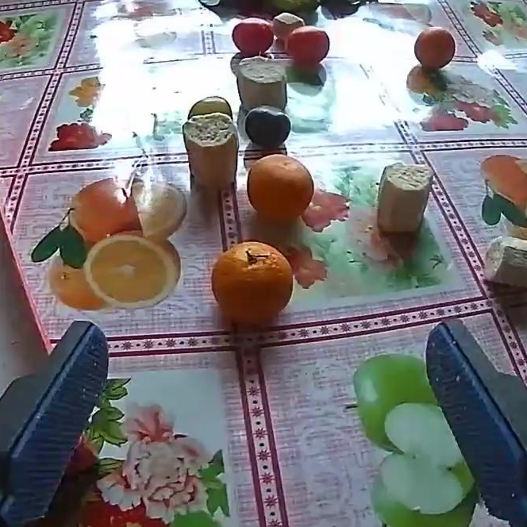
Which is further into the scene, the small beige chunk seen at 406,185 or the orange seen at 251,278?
The small beige chunk, it's more distant.
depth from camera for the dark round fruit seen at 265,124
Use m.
Depth: 0.256 m.
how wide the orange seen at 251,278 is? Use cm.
Maybe 3.1 cm.
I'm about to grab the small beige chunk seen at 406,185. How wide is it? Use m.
I'd estimate 0.023 m.
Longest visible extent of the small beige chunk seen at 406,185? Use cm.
Roughly 3.2 cm.
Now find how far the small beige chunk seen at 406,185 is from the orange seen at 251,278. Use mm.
It comes to 83 mm.
